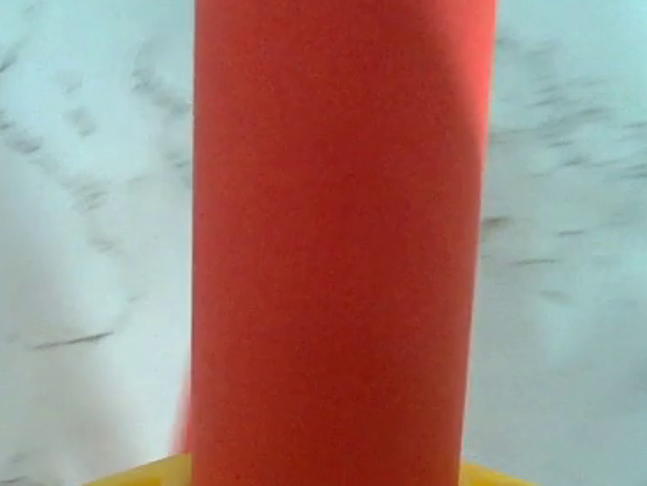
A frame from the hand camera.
Report the point-to-point distance between point (x=490, y=270) and point (x=598, y=448).
A) 2.8 inches
B) 5.1 inches
-> A
Report the point-to-point distance between point (x=455, y=367) and point (x=98, y=233).
A) 1.2 inches
B) 4.5 inches
C) 0.6 inches
D) 2.4 inches
-> B
Report the point-to-point distance between point (x=574, y=448) and point (x=445, y=182).
A) 7.1 inches
B) 10.2 inches
-> A
Is point (x=44, y=254) nearer to the point the photo was taken from than point (x=598, y=448)?
A) Yes
B) No
-> A
